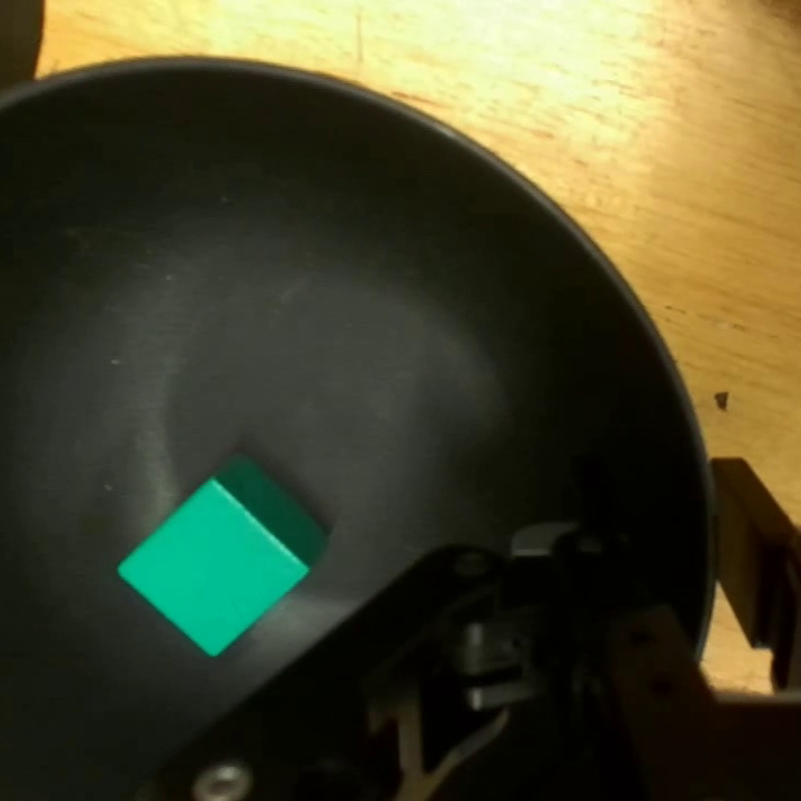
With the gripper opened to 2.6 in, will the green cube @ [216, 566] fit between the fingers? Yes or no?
yes

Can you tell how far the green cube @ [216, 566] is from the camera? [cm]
18.5 cm

